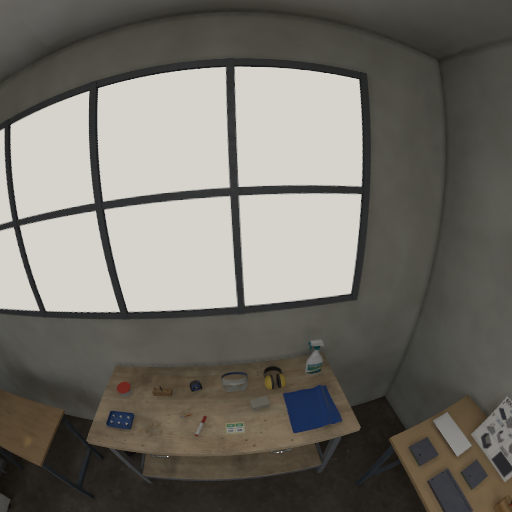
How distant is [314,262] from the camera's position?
1.298 m

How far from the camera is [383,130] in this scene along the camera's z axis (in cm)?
108.7

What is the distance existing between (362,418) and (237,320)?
1667mm

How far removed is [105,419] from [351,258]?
173.6cm

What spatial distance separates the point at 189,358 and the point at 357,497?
5.636 ft

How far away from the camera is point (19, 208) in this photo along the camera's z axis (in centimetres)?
94.4

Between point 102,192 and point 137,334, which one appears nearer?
point 102,192

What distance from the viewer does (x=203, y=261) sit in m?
1.217

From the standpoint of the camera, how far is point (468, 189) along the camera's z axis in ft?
3.399

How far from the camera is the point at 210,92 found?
3.055 feet

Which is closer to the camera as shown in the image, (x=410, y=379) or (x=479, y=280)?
(x=479, y=280)

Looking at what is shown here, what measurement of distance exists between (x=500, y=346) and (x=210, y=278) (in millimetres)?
1751

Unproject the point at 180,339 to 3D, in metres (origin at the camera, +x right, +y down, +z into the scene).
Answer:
(-0.468, 0.517, 1.383)

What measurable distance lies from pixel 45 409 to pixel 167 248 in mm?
1588

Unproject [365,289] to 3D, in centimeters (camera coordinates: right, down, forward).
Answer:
(70.1, 21.4, 142.5)

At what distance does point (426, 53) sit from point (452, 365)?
213.5 cm

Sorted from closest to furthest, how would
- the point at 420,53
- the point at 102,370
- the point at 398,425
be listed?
the point at 420,53, the point at 102,370, the point at 398,425

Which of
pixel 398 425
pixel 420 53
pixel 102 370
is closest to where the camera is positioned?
pixel 420 53

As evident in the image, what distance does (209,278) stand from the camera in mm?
1254

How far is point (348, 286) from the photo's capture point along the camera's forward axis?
1385mm

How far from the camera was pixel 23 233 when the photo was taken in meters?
0.999

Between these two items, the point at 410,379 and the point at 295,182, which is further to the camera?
the point at 410,379

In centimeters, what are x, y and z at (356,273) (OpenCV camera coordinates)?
(59.1, 10.3, 133.2)
